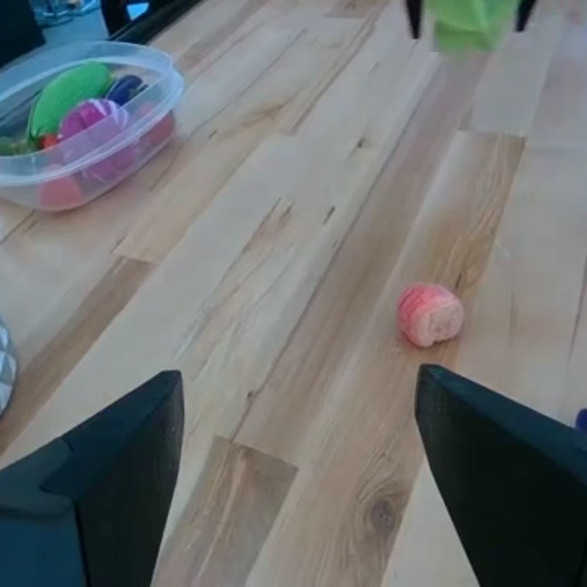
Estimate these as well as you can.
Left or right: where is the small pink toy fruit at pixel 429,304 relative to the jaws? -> right
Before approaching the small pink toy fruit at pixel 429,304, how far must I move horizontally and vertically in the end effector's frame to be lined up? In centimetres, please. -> right by 6.9cm / down by 2.5cm
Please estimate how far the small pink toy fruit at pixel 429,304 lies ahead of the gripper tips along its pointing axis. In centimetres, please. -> around 12.0cm
